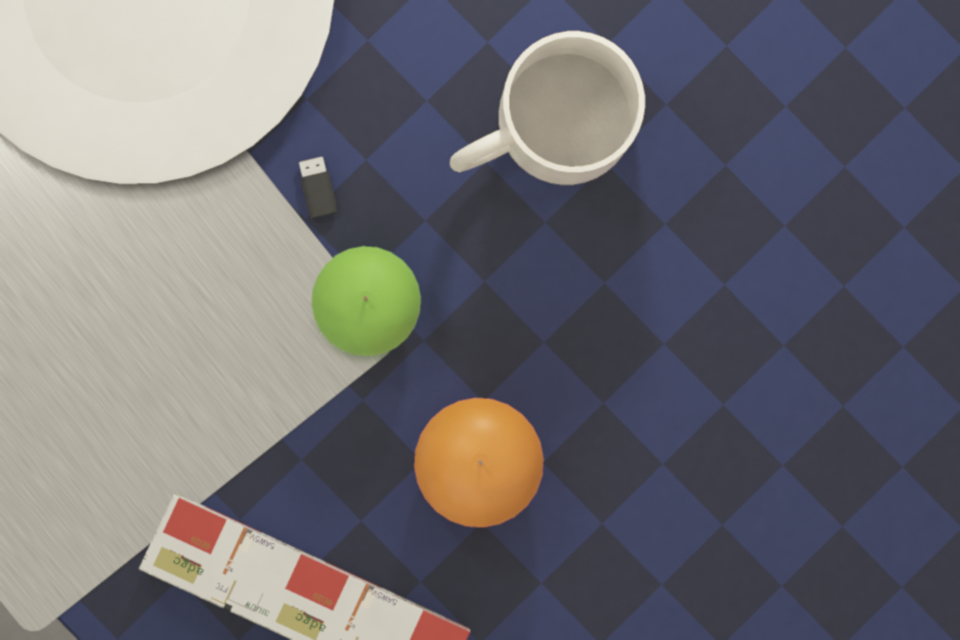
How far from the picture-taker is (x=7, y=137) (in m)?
1.918

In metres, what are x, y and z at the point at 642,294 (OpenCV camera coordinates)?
(0.096, -0.015, 1.948)

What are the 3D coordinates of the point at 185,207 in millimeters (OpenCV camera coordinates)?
(-173, -66, 1942)

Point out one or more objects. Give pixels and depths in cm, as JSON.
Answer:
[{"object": "mug", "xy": [564, 110], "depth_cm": 194.7}]

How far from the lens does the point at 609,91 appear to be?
194.8cm

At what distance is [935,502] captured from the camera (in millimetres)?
1947

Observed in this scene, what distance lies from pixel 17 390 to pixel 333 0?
0.961 ft

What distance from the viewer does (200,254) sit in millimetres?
1941

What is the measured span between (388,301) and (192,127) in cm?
16.1

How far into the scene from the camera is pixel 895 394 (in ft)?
6.395

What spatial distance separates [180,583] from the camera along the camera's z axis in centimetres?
189.1

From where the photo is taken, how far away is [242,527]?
6.213ft

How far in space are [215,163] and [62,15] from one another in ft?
0.420

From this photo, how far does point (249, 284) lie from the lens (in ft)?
6.367

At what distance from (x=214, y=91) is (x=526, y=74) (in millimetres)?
183
